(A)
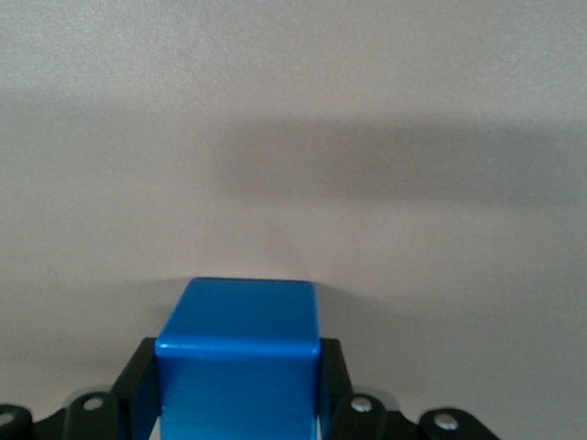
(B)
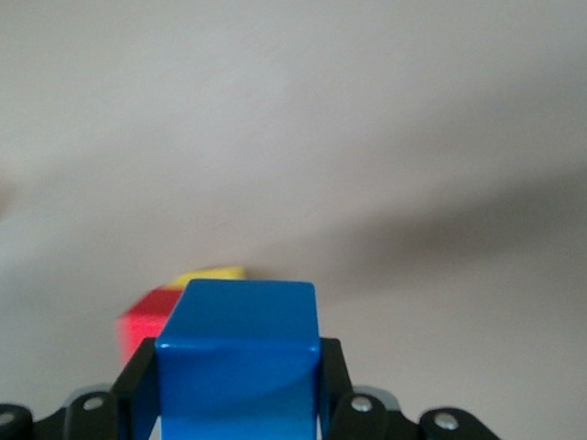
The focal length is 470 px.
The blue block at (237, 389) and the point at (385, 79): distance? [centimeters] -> 24.5 cm
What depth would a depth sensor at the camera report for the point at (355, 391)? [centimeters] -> 12.5 cm
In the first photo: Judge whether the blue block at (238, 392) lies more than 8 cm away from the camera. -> yes
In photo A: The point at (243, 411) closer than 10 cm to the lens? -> no
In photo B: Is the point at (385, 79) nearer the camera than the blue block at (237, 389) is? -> no
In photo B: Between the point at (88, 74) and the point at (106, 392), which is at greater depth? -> the point at (88, 74)
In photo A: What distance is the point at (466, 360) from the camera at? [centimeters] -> 18.9 cm
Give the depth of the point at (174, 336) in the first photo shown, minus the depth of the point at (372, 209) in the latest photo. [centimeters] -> -20.5 cm
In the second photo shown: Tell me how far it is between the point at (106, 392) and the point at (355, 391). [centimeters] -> 6.4 cm
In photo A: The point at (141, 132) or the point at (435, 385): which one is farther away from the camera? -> the point at (435, 385)
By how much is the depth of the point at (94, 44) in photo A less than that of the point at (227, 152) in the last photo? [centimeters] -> 19.7 cm
